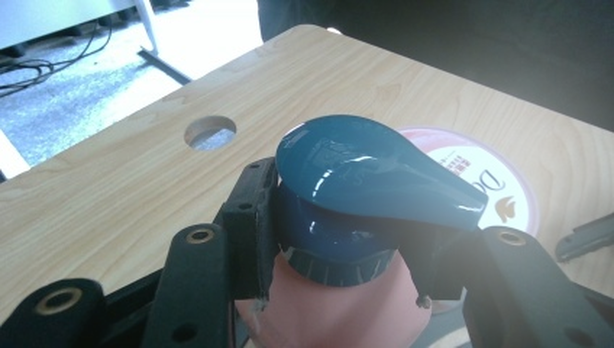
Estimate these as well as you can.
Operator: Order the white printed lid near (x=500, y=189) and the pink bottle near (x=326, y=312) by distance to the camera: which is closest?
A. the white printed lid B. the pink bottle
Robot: B
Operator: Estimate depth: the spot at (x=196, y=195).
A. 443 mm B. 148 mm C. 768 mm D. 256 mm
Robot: D
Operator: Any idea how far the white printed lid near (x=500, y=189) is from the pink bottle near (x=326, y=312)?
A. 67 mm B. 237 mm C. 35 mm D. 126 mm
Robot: D
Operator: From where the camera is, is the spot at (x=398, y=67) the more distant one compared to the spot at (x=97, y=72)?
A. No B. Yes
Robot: A
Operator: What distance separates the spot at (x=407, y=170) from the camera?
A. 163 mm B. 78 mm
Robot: B
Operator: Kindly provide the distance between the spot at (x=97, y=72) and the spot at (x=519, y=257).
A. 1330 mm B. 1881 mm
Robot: B
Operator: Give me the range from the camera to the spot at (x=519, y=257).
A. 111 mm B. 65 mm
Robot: B
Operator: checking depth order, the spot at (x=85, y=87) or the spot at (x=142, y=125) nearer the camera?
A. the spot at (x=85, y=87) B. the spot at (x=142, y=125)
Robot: B
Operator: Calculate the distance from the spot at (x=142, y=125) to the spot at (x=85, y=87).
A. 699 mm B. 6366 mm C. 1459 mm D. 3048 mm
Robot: C
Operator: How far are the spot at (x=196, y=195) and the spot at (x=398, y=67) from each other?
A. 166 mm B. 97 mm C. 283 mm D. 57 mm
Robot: C
